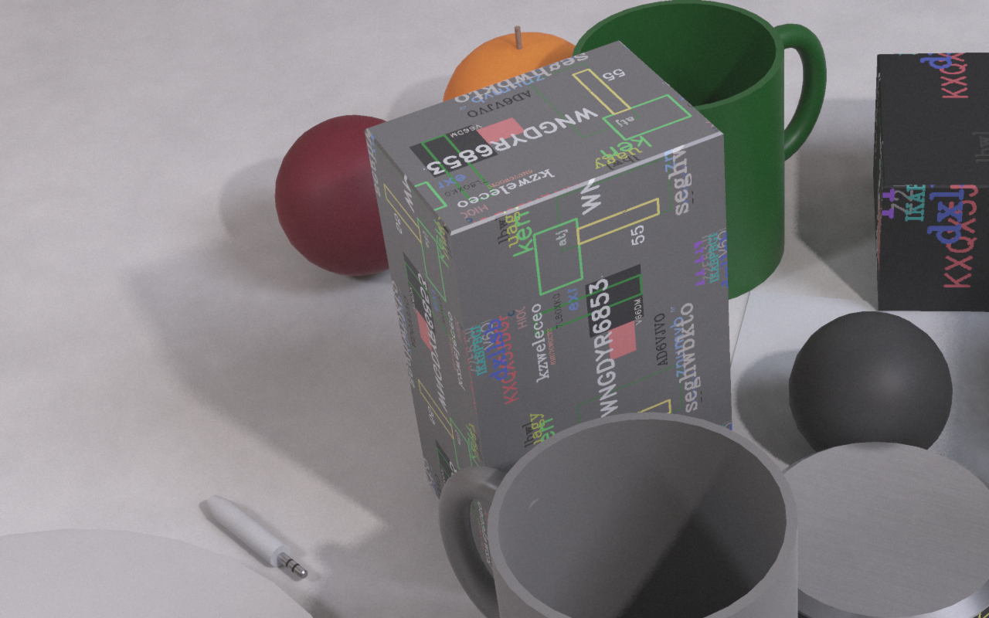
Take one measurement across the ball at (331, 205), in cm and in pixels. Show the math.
True span ≈ 6.3 cm
Edges: (329, 119), (333, 272)
Apparent span = √((333 - 329)² + (272 - 119)²) = 153 px
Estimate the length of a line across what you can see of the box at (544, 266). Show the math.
True span ≈ 11.2 cm
Edges: (394, 294), (725, 234)
Apparent span = √((725 - 394)² + (294 - 234)²) = 336 px
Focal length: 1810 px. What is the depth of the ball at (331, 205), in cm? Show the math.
Distance from the camera = focal length × true span / apparent span = 1810 × 6.3 / 153 = 74.5 cm
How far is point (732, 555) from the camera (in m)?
0.55
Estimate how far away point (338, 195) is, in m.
0.72
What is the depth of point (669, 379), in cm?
59.4
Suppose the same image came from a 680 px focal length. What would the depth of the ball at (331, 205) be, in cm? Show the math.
Distance from the camera = focal length × true span / apparent span = 680 × 6.3 / 153 = 28.0 cm
